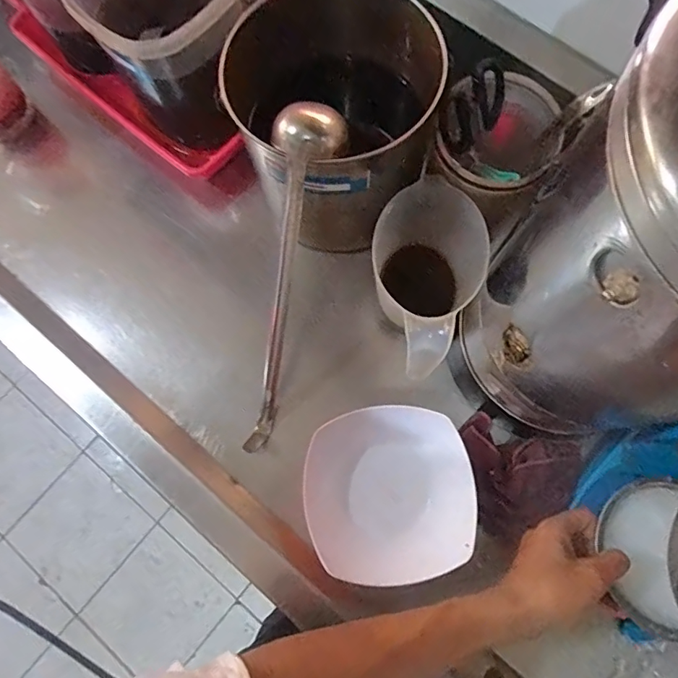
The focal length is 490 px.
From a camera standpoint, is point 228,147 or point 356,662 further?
point 228,147

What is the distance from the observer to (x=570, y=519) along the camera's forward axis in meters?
0.456

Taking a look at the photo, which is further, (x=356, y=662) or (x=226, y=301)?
(x=226, y=301)

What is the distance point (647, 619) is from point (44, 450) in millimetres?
1479

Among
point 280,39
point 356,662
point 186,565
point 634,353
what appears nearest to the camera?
point 634,353

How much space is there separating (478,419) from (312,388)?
0.197 meters

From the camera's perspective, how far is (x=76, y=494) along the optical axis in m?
1.378

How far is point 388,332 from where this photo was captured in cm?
60.1

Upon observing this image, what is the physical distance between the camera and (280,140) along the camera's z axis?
1.422ft

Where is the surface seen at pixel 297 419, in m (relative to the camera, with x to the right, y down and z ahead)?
(-0.049, 0.095, 0.579)

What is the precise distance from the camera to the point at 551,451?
533mm

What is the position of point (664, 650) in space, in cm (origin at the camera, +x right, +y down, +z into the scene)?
(33.2, 31.8, 50.0)

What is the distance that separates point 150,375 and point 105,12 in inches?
16.38

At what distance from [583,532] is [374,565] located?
225 millimetres

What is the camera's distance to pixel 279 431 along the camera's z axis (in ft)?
1.885

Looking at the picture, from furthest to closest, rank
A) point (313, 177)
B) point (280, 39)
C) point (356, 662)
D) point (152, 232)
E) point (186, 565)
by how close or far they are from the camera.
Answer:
point (186, 565) → point (152, 232) → point (280, 39) → point (313, 177) → point (356, 662)

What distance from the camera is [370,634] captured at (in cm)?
40.1

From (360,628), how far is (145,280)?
46.8 centimetres

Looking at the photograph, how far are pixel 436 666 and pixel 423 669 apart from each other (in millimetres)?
10

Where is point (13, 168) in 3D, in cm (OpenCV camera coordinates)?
(-47.8, -25.1, 72.0)

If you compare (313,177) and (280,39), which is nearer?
(313,177)

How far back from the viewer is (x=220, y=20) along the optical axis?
495 millimetres

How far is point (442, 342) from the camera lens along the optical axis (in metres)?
0.474
